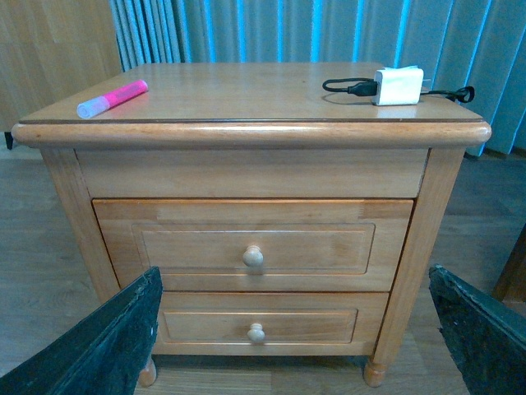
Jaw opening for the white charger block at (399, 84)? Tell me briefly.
The white charger block at (399, 84): about 4.8 centimeters.
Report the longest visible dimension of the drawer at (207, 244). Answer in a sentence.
I'd say 36.7 centimeters.
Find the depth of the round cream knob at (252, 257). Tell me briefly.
Maybe 39.8 centimeters.
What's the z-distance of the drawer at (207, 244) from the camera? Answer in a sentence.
It's about 40.4 centimeters away.
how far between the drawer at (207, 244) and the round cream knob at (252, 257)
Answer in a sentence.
I'd say 5.8 centimeters.
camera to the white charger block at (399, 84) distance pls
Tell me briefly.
Approximately 34.6 centimeters.
